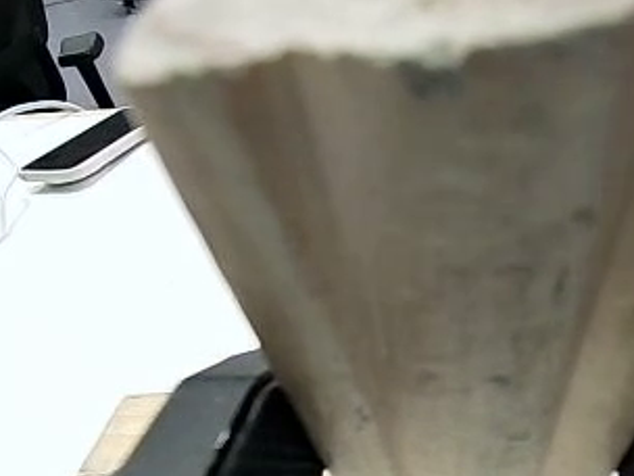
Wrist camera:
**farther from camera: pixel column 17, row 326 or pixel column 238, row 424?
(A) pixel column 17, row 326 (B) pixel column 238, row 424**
A

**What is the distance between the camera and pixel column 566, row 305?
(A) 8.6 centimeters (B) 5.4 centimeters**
B

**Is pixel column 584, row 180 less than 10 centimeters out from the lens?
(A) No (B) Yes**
B

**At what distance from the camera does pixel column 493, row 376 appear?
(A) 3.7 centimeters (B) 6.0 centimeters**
B

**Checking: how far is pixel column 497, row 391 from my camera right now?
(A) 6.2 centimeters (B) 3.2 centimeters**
A

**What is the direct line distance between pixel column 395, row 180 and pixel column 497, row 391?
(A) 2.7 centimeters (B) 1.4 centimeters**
A

